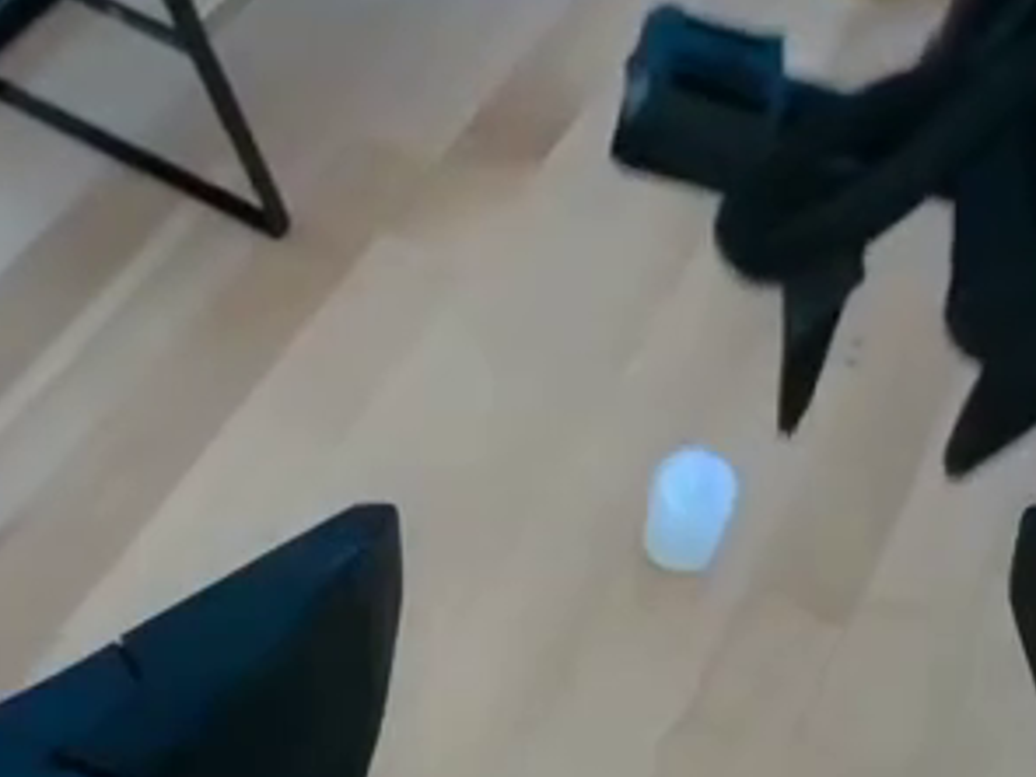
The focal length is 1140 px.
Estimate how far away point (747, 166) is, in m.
0.241
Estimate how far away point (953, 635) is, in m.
0.483
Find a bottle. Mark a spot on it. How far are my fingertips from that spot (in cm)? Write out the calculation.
Where the fingertips would meet: at (706, 576), depth ≈ 11.0 cm
Bottle: at (687, 509), depth ≈ 44.7 cm
Forward = object depth - fingertip depth = 44.7 - 11.0 = 33.7 cm
Right of the fingertips ≈ 2.4 cm
Down from the fingertips ≈ 3.2 cm
Straight-line distance = sqrt(forward^2 + right^2 + down^2) = sqrt(33.7^2 + 2.4^2 + 3.2^2) = 33.9 cm
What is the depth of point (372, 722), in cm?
10.2
